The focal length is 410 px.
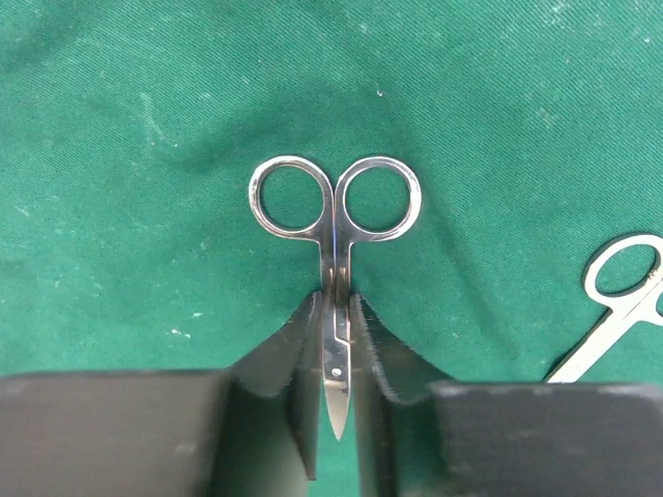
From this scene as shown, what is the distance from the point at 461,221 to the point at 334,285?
4.8cm

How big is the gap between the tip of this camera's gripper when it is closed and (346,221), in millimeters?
35

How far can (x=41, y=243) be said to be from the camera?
13.7cm

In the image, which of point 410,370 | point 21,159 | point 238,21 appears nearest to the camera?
point 410,370

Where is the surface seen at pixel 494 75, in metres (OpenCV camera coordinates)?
(0.041, -0.047, 0.106)

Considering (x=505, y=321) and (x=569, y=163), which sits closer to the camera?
(x=569, y=163)

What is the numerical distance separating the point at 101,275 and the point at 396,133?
113 millimetres

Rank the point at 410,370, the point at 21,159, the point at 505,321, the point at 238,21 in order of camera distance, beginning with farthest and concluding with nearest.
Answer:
the point at 505,321 → the point at 21,159 → the point at 238,21 → the point at 410,370

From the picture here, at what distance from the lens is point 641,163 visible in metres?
0.118

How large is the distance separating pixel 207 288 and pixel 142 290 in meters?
0.024

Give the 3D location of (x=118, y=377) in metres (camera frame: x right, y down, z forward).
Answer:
(-0.019, 0.010, 0.034)

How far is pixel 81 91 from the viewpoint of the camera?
111 millimetres

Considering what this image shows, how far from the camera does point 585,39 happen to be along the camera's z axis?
0.332 ft

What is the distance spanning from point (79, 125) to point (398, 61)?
9.2 cm

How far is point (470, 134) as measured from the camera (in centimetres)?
11.4

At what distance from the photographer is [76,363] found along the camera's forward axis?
0.549 ft

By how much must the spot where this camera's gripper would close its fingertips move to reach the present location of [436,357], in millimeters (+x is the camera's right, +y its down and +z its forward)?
(40, 23, 11)

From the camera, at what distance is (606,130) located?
11.3cm

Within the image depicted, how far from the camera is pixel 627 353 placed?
0.516 ft

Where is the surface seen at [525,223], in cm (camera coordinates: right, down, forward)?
(5.9, -1.0, 12.8)

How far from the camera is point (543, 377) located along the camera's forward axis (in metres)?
0.166

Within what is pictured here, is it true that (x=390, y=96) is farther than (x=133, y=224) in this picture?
No

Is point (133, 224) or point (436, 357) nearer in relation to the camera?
point (133, 224)

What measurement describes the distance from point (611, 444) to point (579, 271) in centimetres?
12.4

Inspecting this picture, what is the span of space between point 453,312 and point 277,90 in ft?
0.314

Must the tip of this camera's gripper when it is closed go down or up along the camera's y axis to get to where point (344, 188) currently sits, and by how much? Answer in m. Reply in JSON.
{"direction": "up", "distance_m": 0.038}

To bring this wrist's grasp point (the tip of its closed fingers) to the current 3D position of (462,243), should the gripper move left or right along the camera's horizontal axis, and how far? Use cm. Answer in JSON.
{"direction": "right", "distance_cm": 4.1}
